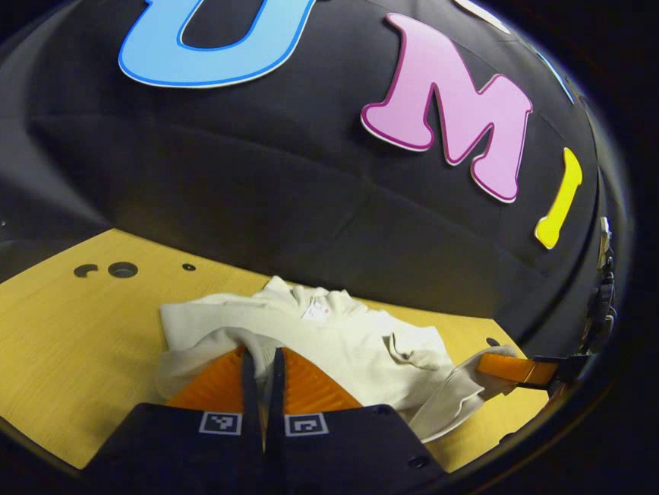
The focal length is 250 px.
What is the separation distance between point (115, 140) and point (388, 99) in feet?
1.42

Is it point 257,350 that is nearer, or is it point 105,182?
point 257,350

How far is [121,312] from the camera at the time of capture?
21.5 cm

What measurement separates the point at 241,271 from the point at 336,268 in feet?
0.60

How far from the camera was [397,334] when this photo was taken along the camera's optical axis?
1.195 feet

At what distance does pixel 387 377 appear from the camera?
0.903 ft

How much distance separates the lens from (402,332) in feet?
1.25

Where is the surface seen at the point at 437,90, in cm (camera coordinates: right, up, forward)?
(18.5, 25.5, 26.7)

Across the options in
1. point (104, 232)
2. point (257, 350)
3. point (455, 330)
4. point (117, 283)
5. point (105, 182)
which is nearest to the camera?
point (257, 350)

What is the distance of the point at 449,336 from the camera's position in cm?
45.9

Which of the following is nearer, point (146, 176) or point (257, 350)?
point (257, 350)

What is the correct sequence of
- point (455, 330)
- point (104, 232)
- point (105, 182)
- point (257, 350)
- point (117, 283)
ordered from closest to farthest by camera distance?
point (257, 350)
point (117, 283)
point (105, 182)
point (104, 232)
point (455, 330)

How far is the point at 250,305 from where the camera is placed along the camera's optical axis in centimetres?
30.3

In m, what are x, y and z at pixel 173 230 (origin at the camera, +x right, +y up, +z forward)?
(-0.283, 0.037, 0.377)

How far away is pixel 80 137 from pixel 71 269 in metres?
0.28

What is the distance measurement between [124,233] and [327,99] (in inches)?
19.36

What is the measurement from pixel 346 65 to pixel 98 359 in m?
0.50

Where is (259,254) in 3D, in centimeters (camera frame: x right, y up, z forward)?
(-12.5, -1.4, 42.3)

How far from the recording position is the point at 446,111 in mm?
285

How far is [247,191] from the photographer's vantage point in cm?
34.1

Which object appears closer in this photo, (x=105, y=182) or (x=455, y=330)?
(x=105, y=182)

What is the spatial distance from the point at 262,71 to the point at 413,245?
0.39 m

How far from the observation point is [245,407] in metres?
0.07
